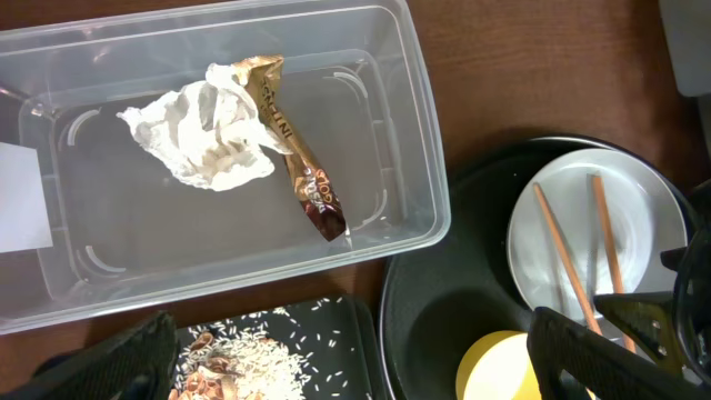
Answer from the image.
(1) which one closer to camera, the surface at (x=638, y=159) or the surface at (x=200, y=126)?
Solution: The surface at (x=200, y=126)
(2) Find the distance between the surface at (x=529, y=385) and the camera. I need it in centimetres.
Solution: 34.9 cm
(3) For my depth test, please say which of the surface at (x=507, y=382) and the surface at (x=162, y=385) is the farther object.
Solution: The surface at (x=507, y=382)
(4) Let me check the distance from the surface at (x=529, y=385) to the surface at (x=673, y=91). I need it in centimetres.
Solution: 35.0 cm
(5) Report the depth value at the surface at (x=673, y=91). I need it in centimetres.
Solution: 39.0 cm
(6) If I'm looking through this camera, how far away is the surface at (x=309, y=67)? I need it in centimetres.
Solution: 34.5 cm
